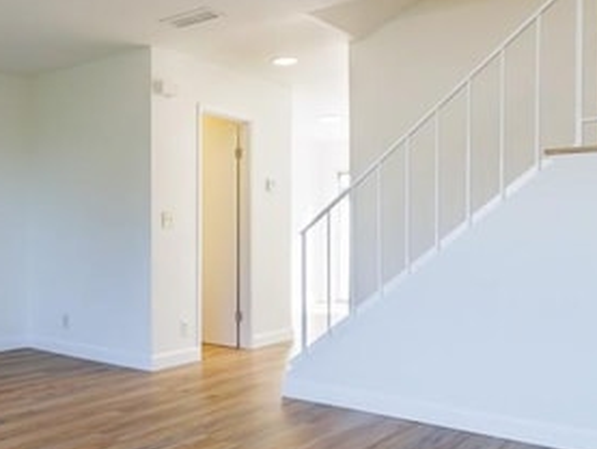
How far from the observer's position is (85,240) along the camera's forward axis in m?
5.11

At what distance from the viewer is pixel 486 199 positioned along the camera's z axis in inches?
184

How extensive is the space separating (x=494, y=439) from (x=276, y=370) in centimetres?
189

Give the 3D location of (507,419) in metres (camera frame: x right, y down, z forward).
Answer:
(1.04, 1.04, 3.61)

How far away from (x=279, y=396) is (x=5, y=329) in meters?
2.73

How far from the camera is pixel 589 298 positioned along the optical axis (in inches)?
136

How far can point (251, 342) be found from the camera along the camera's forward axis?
5918mm

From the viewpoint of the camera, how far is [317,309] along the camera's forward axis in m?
8.74

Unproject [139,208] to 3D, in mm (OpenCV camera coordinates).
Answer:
(-1275, -131, 4817)

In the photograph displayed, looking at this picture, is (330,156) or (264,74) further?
(330,156)

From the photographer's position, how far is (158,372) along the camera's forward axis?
4.71 m

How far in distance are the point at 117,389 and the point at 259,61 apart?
302cm

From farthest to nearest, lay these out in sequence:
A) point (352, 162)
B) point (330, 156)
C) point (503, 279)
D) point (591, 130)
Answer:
point (330, 156) → point (352, 162) → point (591, 130) → point (503, 279)

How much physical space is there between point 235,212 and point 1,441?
3438 millimetres

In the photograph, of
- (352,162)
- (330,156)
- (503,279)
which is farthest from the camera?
(330,156)

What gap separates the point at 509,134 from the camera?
4582 millimetres

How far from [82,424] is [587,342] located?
103 inches

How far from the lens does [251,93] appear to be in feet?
19.5

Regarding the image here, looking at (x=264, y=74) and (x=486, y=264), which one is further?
(x=264, y=74)

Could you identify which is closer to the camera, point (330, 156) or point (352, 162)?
point (352, 162)

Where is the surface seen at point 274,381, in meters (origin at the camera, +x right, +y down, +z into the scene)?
(-0.20, 1.16, 4.67)

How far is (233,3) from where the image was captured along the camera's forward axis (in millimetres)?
3957

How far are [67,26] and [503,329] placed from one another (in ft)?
10.9
